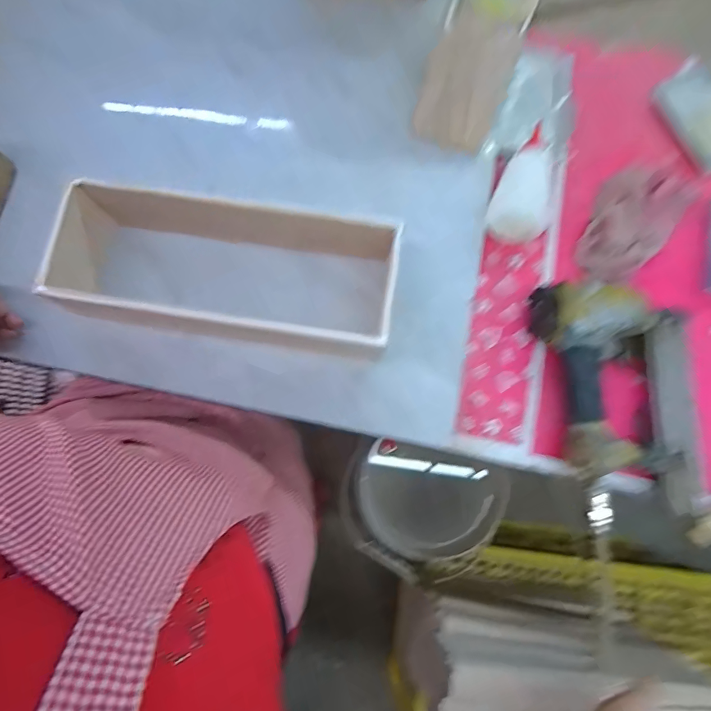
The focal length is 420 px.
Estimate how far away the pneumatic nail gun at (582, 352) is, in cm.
43.0
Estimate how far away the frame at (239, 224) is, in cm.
44.0
